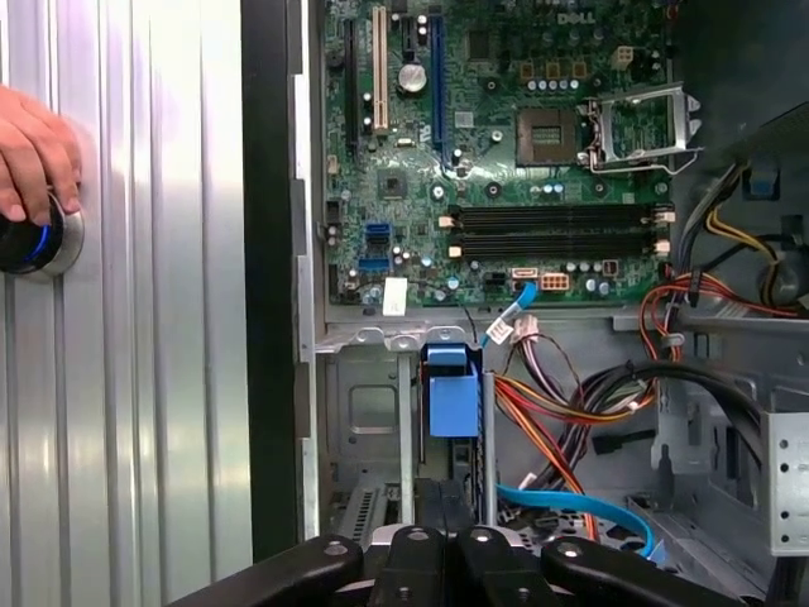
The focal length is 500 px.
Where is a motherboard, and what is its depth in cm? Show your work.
Location: (489, 135)
Opposite edges: (326, 153), (654, 153)
Span in pixels = 654 - 326 = 328 px
True span ≈ 22.5 cm
Distance = focal length · true span / span in pixels = 500 · 22.5 / 328 = 34.3 cm
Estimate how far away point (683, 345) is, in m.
0.33
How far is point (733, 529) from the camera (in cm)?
29.0
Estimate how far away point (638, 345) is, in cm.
36.5
